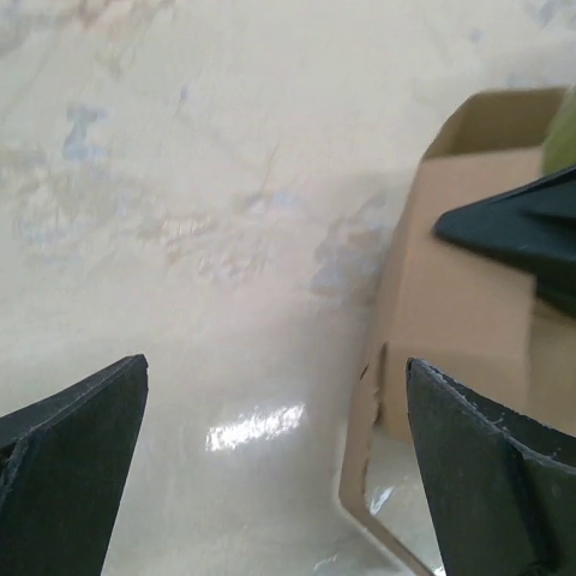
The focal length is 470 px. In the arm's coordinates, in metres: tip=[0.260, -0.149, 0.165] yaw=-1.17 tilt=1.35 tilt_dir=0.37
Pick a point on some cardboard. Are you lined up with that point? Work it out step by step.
Cardboard: at (454, 309)
Where the gripper would land if lowered vertically: (246, 455)
Offset right in the picture ≈ 0.076 m
Offset up in the picture ≈ 0.037 m
Picture right, in the arm's axes = (cos(yaw), sin(yaw)) = (cos(-1.17), sin(-1.17)) = (0.390, -0.921)
Picture up, in the arm's axes = (-sin(yaw), cos(yaw)) = (0.921, 0.390)
Move = offset right · picture right + offset up · picture up = 0.076 · (0.390, -0.921) + 0.037 · (0.921, 0.390) = (0.064, -0.056) m
Goal = tip + move = (0.260, -0.149) + (0.064, -0.056) = (0.324, -0.205) m
Length of the move = √(0.064² + (-0.056)²) = 0.085 m
Lined up (within 0.02 m)? 0.085 ≥ 0.02, so no
